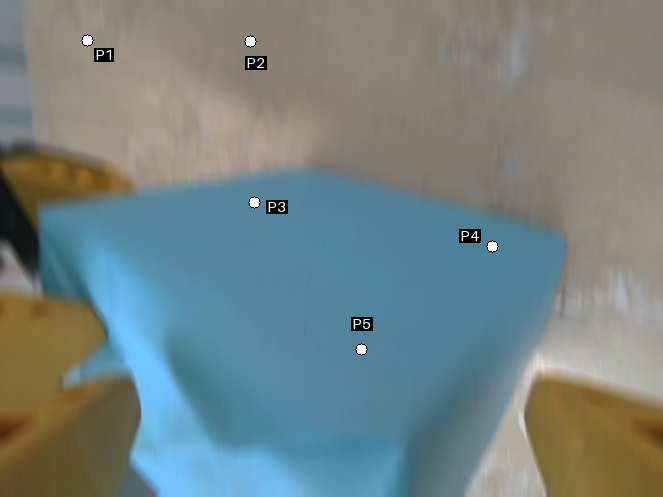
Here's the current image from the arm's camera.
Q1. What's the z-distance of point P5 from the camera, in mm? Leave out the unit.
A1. 93

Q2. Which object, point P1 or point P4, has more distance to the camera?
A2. point P1

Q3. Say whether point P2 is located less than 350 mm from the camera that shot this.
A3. yes

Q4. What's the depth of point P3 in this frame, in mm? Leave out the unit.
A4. 173

